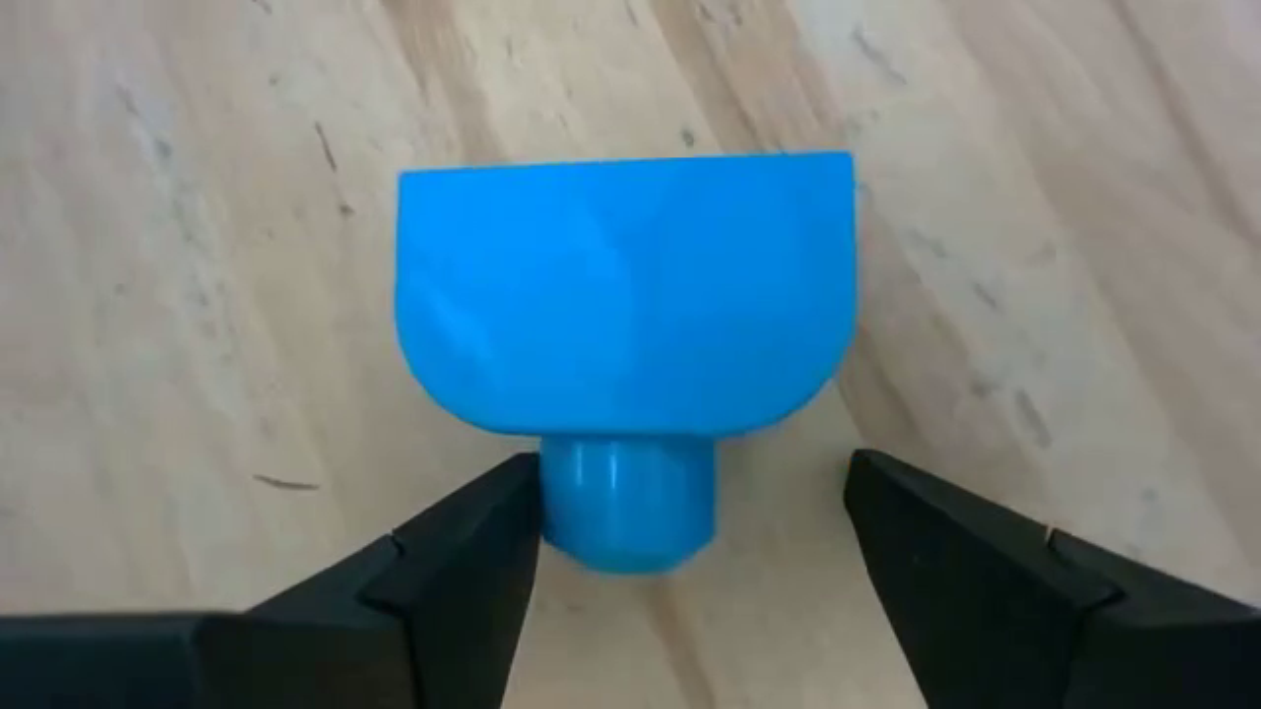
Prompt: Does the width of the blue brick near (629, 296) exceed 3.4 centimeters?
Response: yes

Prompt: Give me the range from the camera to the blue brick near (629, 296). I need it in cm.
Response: 8.3 centimeters

